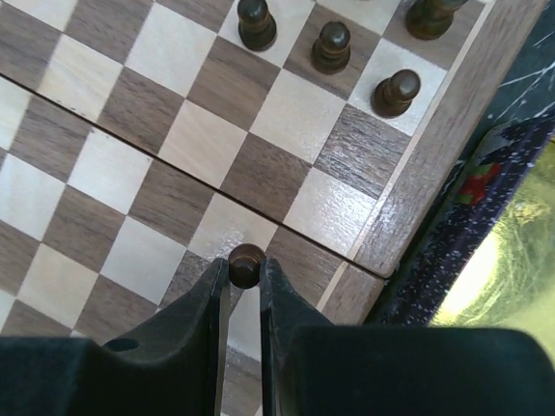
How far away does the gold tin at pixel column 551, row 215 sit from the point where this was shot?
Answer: 19.3 cm
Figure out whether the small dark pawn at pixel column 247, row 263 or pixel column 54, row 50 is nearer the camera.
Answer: the small dark pawn at pixel column 247, row 263
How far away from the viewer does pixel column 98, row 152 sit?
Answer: 18.1 cm
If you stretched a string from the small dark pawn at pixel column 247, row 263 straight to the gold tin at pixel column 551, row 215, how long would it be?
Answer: 14.6 cm
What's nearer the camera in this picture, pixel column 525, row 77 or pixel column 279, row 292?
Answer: pixel column 279, row 292
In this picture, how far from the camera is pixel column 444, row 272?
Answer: 15.6 cm
